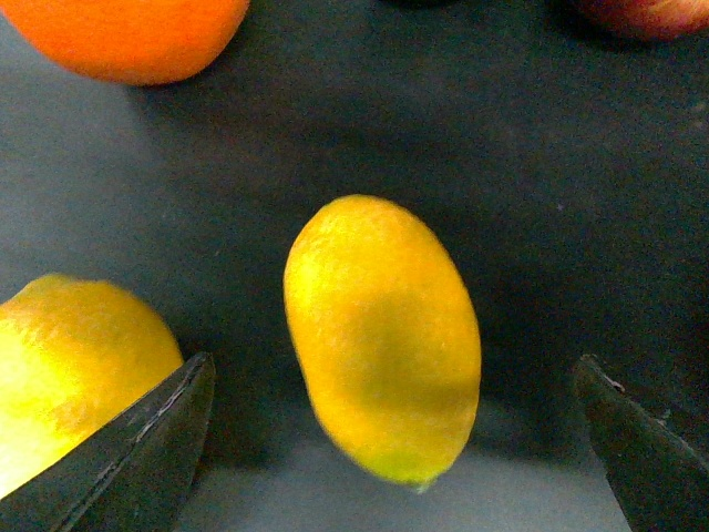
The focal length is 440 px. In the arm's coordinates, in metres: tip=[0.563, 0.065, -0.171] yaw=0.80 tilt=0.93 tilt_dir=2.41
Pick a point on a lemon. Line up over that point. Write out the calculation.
Lemon: at (382, 338)
Spot straight below the gripper: (388, 378)
Offset right in the picture ≈ -0.002 m
Offset up in the picture ≈ 0.009 m
Picture right, in the arm's axes = (cos(yaw), sin(yaw)) = (cos(0.80), sin(0.80)) = (0.697, 0.717)
Picture up, in the arm's axes = (-sin(yaw), cos(yaw)) = (-0.717, 0.697)
Move = offset right · picture right + offset up · picture up = -0.002 · (0.697, 0.717) + 0.009 · (-0.717, 0.697) = (-0.008, 0.005) m
Goal = tip + move = (0.563, 0.065) + (-0.008, 0.005) = (0.555, 0.070) m
Distance to move = √((-0.008)² + 0.005²) = 0.009 m
Lined up before the move (within 0.02 m)? 0.009 < 0.02, so yes
